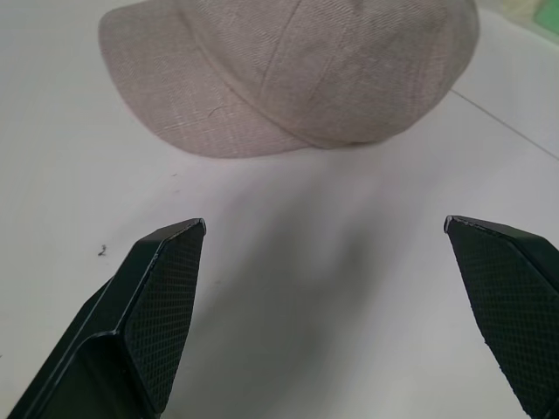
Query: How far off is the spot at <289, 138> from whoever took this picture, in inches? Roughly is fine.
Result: The camera is 8in from the spot at <289, 138>.
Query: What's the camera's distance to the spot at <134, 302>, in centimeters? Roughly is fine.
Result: I'd estimate 6cm.
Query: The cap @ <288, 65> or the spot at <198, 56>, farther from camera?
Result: The spot at <198, 56> is deeper.
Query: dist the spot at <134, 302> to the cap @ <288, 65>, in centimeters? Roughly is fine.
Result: Just about 13cm.
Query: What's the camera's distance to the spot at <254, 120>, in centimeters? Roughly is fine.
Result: Approximately 19cm.
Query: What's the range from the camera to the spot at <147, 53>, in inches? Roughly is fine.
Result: Roughly 8in from the viewpoint.
